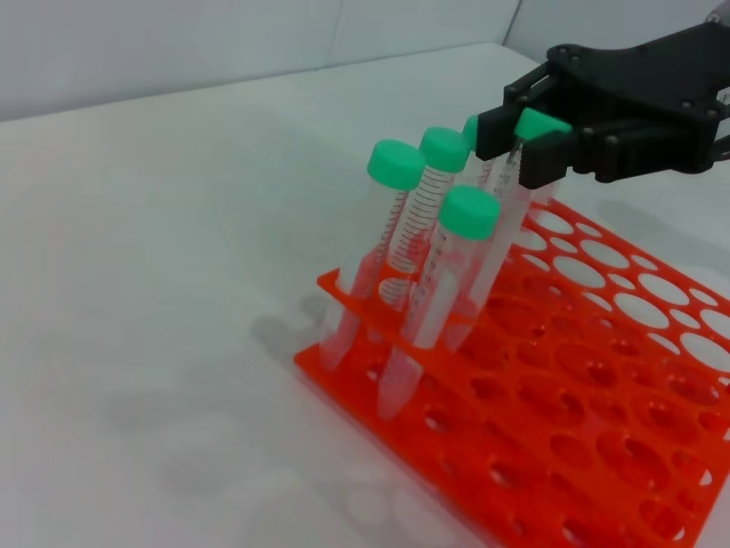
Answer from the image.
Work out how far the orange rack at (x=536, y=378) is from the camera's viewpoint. 28.5 centimetres.
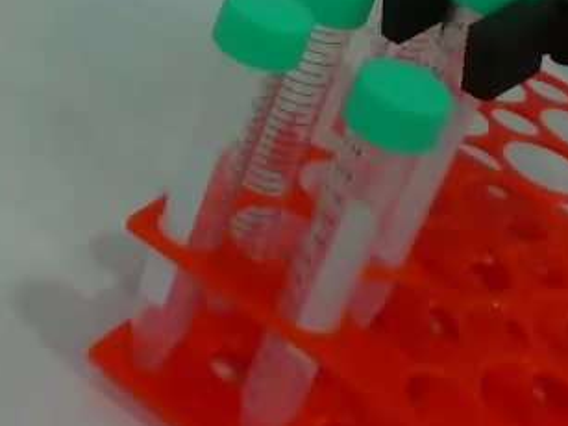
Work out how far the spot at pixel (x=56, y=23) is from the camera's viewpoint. 44.8 centimetres.
